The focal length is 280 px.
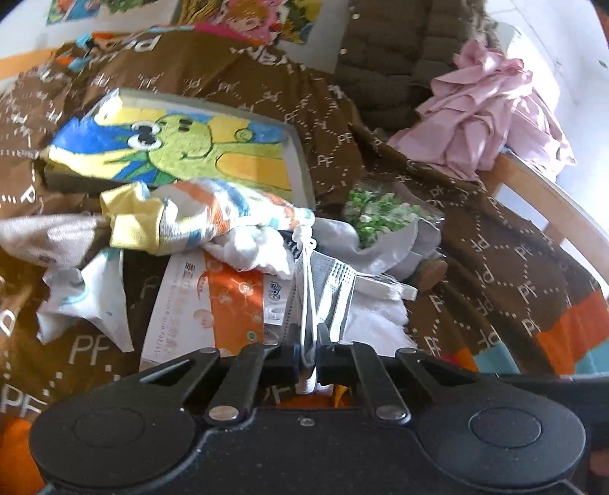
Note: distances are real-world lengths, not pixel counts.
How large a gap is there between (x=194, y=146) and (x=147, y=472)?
435 millimetres

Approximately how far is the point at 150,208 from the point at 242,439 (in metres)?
0.16

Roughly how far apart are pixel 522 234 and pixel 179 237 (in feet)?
1.41

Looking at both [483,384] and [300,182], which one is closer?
[483,384]

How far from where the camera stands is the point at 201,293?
18.0 cm

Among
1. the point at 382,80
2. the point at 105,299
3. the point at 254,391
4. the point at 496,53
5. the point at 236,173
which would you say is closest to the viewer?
the point at 254,391

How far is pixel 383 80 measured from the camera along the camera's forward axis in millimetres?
656

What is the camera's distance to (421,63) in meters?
0.57

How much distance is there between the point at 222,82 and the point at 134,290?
0.49 m

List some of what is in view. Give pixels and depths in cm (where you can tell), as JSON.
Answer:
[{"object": "folded grey face mask", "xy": [327, 289], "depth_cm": 16.8}, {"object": "pink garment", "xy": [483, 118], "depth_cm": 44.3}, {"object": "striped sock", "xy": [213, 217], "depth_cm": 18.3}, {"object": "wooden rail", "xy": [552, 201]}, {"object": "orange-and-white wipes packet", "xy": [213, 304], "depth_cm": 17.9}, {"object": "dinosaur picture board", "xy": [182, 152], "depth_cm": 36.7}]

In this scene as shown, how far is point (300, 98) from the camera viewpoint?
543 millimetres

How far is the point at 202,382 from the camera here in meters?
0.07

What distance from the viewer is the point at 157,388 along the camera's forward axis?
0.209 ft

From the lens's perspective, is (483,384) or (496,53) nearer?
(483,384)

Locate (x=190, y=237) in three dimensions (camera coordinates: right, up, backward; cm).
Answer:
(-7.7, 1.6, -17.4)

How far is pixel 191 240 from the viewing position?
176mm

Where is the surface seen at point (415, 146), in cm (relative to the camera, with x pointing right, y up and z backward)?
(22.6, 24.4, -53.3)

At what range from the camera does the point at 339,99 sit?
63.8 centimetres
